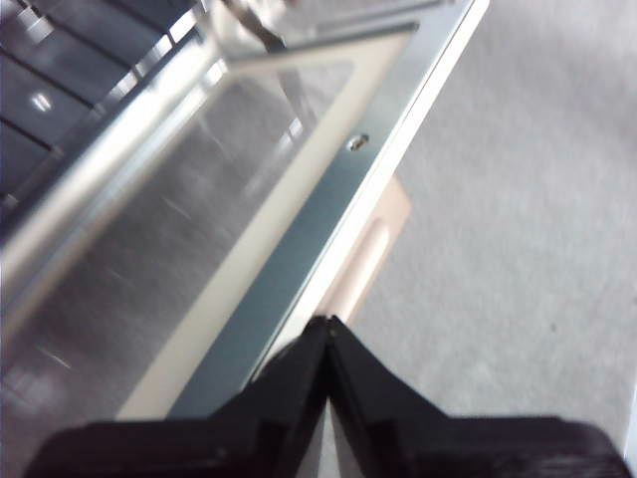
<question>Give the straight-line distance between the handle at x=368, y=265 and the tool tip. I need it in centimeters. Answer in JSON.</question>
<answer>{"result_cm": 3.8}</answer>
